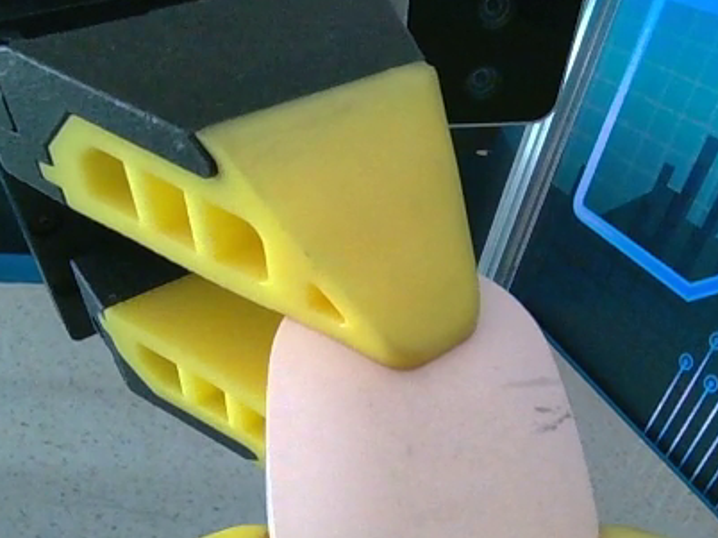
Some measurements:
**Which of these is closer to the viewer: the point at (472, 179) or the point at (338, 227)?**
point at (338, 227)

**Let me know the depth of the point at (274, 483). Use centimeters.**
8.4

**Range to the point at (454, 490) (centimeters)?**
8.2

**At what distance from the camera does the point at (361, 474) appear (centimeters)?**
8.3

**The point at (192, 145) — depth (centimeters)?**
8.5

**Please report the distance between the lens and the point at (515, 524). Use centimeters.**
8.1

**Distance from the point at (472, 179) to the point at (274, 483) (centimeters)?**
86.0

